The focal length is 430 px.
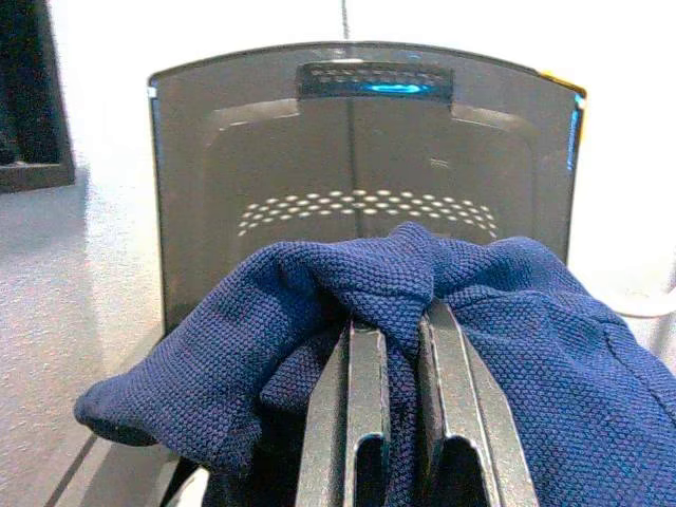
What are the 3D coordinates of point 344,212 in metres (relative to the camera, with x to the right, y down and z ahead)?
(0.003, -0.040, 0.440)

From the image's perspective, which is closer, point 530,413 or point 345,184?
point 530,413

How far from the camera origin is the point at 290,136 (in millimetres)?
415

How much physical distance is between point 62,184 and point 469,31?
0.53 m

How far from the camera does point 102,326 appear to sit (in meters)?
0.53

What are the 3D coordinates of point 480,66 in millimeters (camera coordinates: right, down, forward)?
(131, -176, 406)

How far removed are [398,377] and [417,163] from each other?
0.38 m

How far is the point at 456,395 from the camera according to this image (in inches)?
2.69

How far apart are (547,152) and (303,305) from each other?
441 mm

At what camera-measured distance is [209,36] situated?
542 mm

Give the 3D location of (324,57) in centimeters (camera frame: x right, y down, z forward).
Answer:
(-1.5, -18.0, 39.6)

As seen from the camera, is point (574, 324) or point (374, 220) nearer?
point (574, 324)

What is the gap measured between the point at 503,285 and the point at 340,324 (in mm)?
48

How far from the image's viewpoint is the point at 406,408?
7.9cm

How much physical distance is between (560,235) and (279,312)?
0.47m

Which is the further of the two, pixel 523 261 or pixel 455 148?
pixel 455 148

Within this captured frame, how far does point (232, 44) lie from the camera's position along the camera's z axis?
0.55 m

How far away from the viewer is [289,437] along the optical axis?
0.286ft

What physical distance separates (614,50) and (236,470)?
28.00 inches

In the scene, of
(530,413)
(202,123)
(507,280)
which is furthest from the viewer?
(202,123)

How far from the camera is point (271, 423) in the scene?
3.44 inches

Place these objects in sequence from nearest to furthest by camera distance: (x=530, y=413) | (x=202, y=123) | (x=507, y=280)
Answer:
(x=530, y=413)
(x=507, y=280)
(x=202, y=123)

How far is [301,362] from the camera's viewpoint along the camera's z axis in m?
0.09
